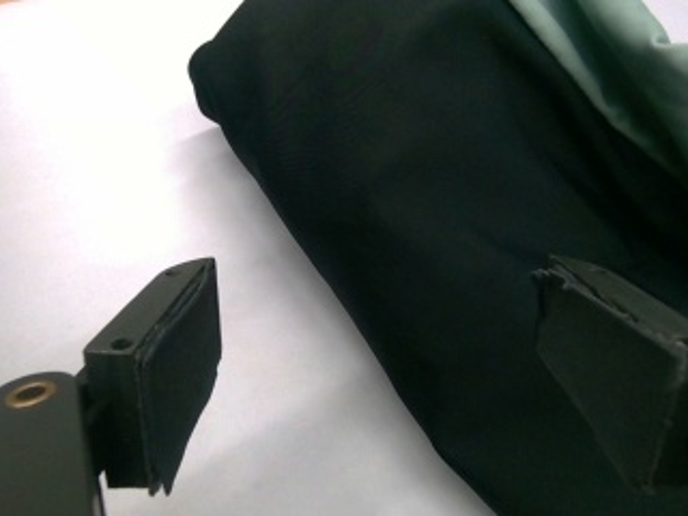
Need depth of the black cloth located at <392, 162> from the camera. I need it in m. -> ~0.139 m.
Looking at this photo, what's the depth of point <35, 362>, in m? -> ~0.151 m.
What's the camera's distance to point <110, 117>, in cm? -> ~23.8 cm.
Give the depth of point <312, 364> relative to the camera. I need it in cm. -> ~15.6 cm.
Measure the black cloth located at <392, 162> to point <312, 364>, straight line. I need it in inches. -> ~2.8 in.
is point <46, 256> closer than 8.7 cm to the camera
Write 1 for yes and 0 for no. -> 0
